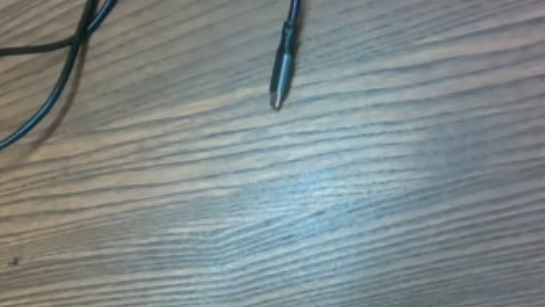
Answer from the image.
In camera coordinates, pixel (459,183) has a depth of 27.6 cm.
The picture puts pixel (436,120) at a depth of 28.3 cm.
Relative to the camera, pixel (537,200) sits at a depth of 27.1 cm.
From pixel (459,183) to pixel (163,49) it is 17.2 cm.
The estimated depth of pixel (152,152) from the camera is 29.6 cm.
